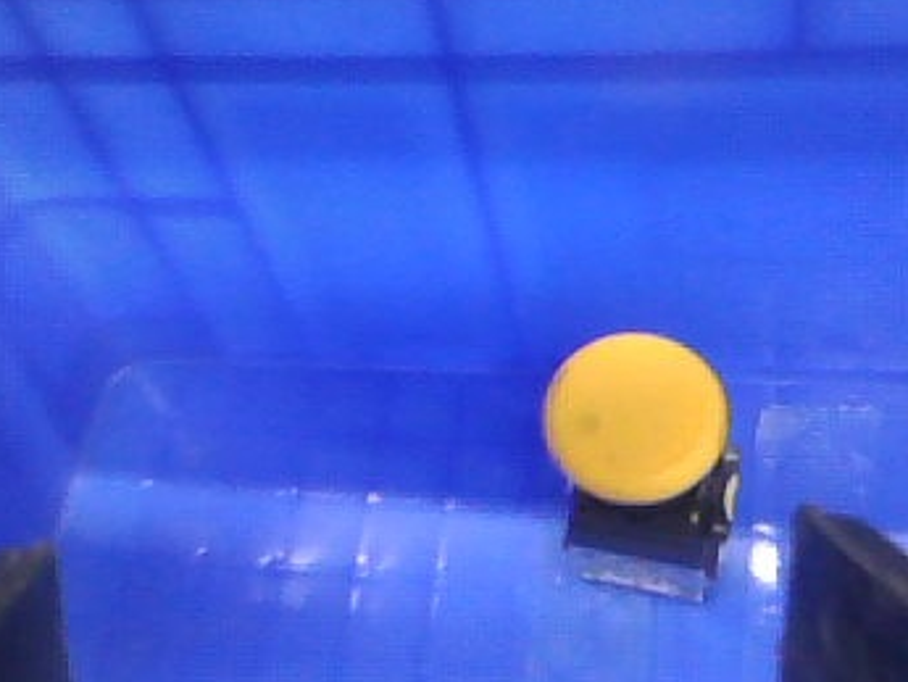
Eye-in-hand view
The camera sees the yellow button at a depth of 26.4 cm.
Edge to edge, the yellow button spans 3.7 cm.
